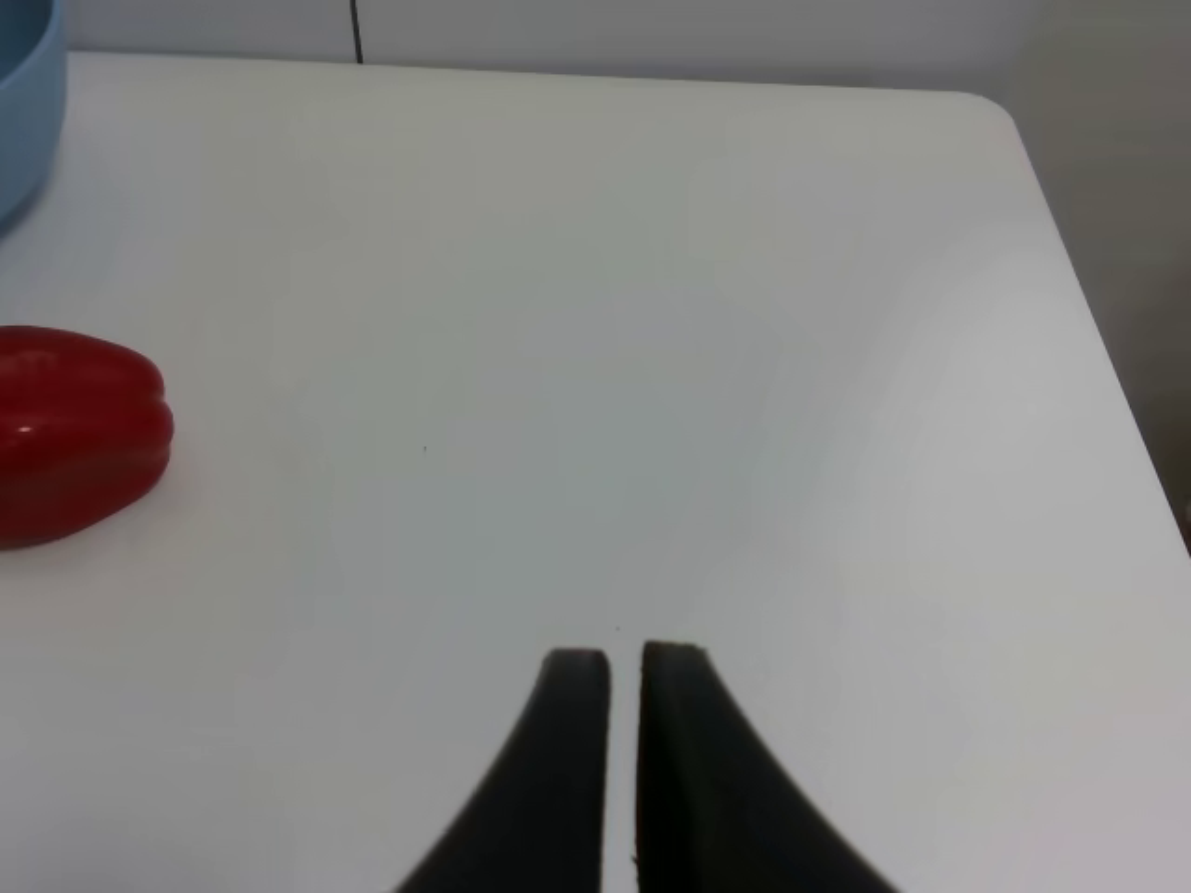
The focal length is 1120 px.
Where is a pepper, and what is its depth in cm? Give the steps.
Pixel: (75, 438)
Endpoints: (87, 335), (87, 527)
Size in the image = 527 - 335 = 192 px
True size: about 7.0 cm
Depth = focal length * true size / size in the image = 1120 * 7.0 / 192 = 40.8 cm
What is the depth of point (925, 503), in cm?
44.1
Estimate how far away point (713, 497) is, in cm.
44.3
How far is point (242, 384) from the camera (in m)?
0.480
